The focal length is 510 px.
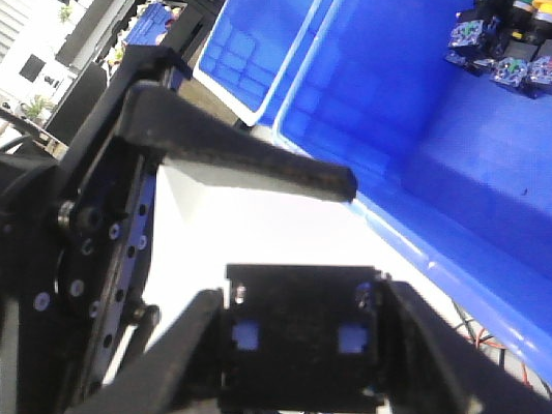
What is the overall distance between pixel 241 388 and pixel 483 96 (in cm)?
46.6

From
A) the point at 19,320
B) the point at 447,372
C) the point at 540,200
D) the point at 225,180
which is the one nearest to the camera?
the point at 447,372

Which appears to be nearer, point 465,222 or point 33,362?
point 33,362

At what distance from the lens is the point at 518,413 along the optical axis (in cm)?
6.6

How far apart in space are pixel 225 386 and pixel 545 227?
1.191ft

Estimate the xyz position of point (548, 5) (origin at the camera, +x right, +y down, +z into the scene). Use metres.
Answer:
(0.229, -0.169, 0.417)

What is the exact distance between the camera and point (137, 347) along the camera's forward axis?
180 mm

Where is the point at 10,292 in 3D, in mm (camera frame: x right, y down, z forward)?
(-76, 24, 153)

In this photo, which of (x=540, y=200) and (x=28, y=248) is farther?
(x=540, y=200)

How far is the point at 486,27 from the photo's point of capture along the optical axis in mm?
441

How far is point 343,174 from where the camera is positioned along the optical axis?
5.75 inches

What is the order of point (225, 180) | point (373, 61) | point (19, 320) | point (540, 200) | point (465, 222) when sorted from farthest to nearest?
point (373, 61) > point (465, 222) > point (540, 200) > point (225, 180) > point (19, 320)

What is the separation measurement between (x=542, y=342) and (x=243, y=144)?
0.14 m

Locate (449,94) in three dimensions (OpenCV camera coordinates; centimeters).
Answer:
(18.4, -11.9, 53.1)

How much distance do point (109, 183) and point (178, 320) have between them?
8.6cm

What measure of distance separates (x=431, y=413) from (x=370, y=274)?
31 millimetres

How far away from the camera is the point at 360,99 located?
512 mm

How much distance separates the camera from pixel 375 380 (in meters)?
0.10

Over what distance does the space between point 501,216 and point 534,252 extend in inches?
1.83

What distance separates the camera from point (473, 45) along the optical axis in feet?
1.46

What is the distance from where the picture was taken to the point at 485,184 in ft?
1.50

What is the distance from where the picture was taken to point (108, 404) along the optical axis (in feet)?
0.24

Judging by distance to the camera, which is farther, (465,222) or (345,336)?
(465,222)
